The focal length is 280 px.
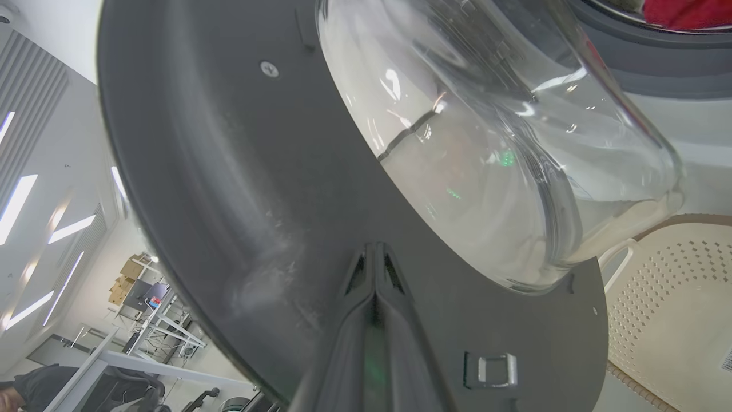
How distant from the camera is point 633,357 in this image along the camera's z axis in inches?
13.93

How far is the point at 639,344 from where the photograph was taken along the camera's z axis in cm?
35.5

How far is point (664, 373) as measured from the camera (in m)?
0.344

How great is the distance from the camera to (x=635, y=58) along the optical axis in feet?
0.908

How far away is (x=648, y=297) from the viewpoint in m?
0.357

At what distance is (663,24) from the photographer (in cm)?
26.7

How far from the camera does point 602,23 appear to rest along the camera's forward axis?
0.289 meters

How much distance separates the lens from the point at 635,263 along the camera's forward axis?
364mm
